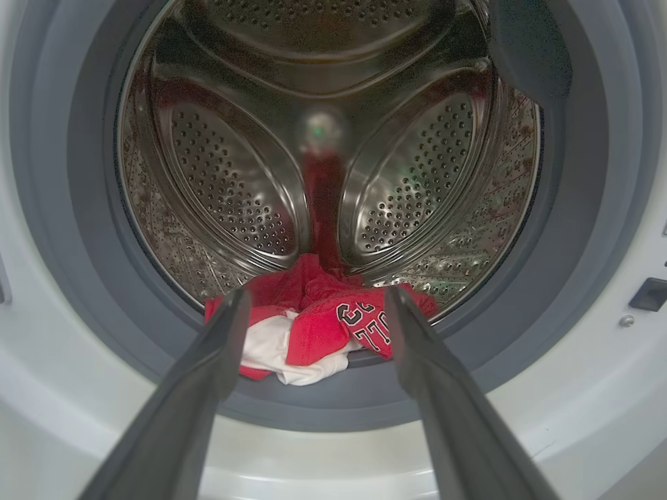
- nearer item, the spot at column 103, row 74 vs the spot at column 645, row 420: The spot at column 103, row 74.
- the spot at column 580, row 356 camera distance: 0.226 meters.
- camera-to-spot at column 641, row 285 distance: 0.200 meters.
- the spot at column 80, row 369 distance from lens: 0.215 meters.
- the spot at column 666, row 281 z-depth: 0.199 meters.
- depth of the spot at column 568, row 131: 0.188 meters.
